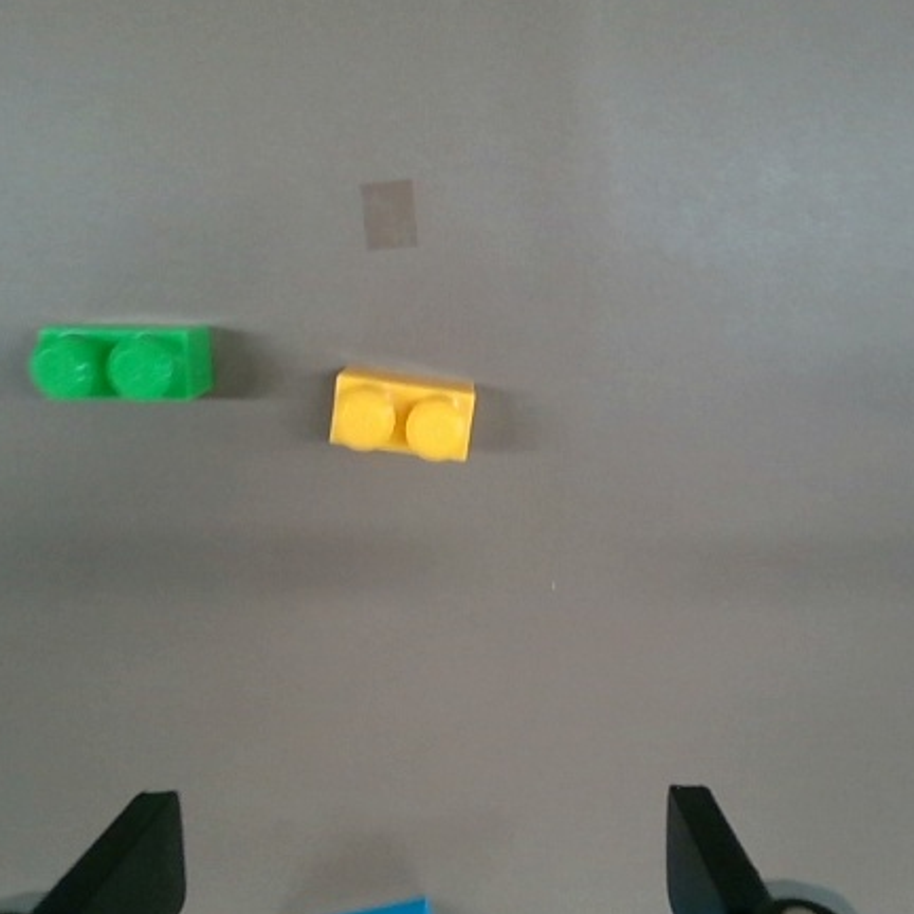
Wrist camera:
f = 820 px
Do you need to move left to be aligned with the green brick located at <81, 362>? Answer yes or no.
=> yes
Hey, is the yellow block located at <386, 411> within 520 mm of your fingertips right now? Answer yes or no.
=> yes
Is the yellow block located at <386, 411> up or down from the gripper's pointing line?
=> up
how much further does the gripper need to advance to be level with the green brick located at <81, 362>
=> 182 mm
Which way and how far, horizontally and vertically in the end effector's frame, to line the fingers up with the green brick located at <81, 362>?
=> 155 mm left, then 101 mm up
